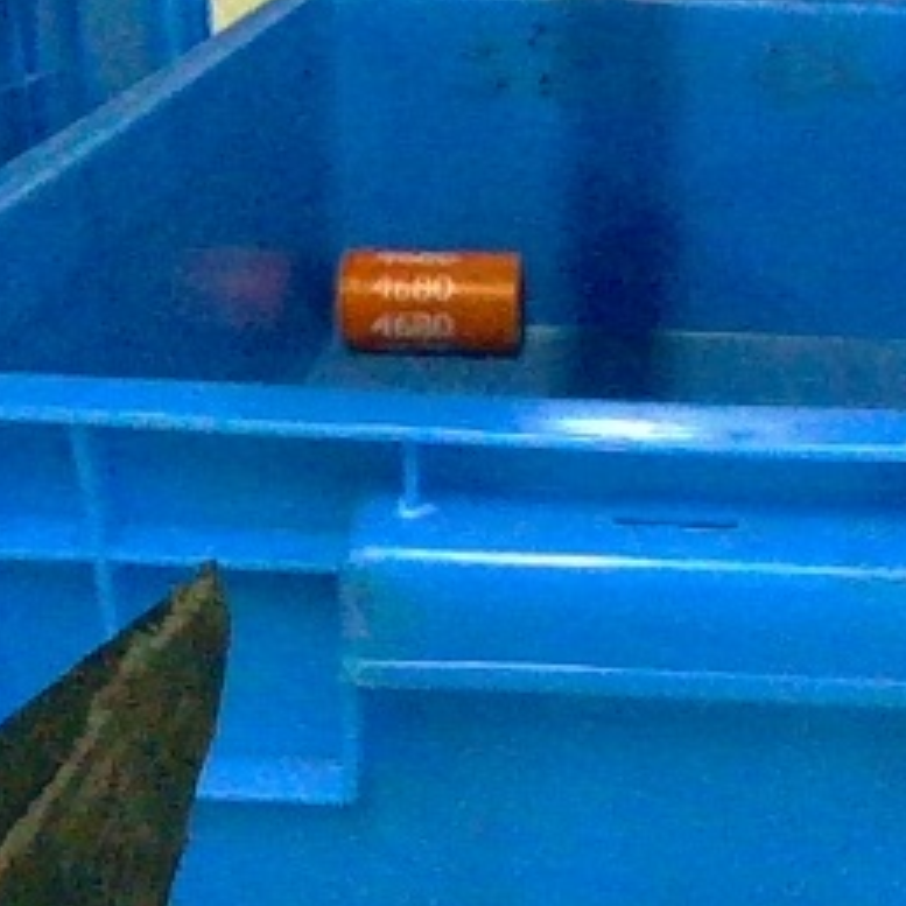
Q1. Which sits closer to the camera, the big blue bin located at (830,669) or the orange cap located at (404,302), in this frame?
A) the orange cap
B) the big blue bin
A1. B) the big blue bin

